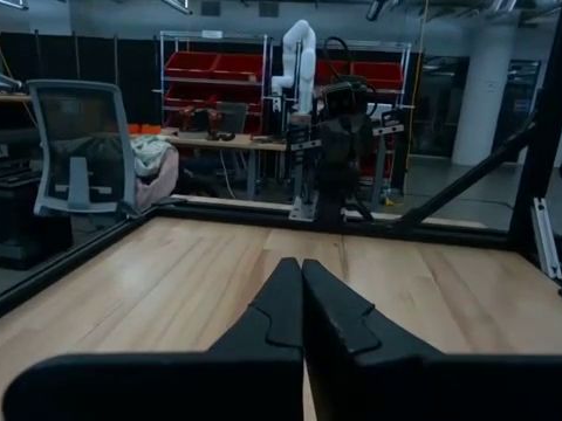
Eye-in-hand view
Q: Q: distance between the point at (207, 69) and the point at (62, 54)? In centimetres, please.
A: 188.5 centimetres.
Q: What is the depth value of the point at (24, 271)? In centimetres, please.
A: 218.3 centimetres.
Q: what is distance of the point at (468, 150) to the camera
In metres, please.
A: 4.865 metres.
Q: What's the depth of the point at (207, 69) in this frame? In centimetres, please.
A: 382.4 centimetres.
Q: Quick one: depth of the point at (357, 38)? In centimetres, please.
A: 469.0 centimetres.
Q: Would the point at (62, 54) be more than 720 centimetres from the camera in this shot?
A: No.
